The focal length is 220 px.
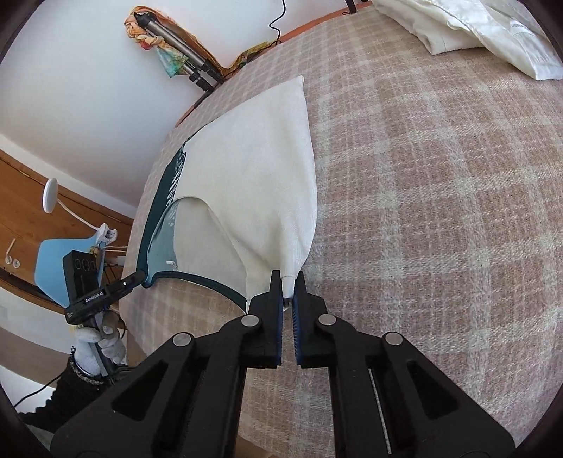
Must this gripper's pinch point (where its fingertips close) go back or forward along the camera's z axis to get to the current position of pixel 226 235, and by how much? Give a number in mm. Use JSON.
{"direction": "forward", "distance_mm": 33}

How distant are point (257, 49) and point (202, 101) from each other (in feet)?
0.64

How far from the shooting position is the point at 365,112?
13.6 centimetres

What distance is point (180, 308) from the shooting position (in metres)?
0.20

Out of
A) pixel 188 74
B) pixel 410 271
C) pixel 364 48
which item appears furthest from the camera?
pixel 188 74

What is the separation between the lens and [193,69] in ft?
1.33

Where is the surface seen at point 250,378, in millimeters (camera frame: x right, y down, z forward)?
(-21, 106, 118)

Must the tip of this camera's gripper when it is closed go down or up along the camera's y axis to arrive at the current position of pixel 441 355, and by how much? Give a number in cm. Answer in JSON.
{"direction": "down", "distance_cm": 2.2}

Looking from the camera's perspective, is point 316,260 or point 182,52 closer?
point 316,260

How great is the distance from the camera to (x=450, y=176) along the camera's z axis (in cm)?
8.6

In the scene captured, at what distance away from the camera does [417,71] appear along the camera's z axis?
0.12 metres

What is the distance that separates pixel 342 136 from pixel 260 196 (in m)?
0.07

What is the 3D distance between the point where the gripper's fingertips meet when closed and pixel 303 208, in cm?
4.7

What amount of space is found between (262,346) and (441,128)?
0.485ft

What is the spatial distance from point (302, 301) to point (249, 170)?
0.387ft

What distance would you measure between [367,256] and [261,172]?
10.3 cm

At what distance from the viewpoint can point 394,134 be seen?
0.379ft

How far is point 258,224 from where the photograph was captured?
14.7cm

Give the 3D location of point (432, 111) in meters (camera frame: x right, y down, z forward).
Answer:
(0.098, -0.072, 0.102)

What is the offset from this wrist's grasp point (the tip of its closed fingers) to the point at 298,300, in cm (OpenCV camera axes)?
(0.6, -0.2, -3.7)

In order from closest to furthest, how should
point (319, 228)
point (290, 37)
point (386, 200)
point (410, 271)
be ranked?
point (410, 271)
point (386, 200)
point (319, 228)
point (290, 37)

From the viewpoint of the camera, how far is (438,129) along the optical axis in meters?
0.10

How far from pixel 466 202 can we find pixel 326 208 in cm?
8.2

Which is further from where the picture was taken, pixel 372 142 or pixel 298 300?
pixel 372 142

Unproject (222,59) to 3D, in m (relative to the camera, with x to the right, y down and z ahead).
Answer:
(-0.151, -0.416, 0.423)

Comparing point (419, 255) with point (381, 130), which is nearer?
point (419, 255)

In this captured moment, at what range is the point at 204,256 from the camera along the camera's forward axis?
17.5cm
